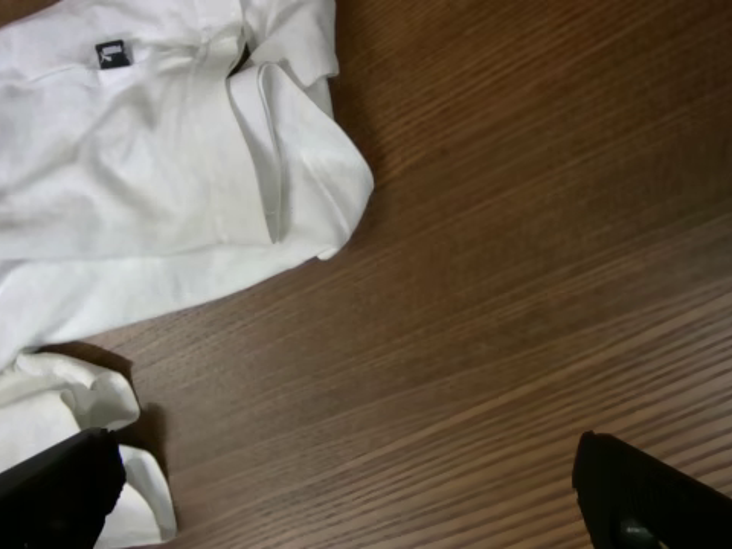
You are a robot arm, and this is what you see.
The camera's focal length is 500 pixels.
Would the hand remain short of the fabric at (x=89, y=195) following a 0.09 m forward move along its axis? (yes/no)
yes
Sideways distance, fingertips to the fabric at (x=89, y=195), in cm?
left 14.8 cm
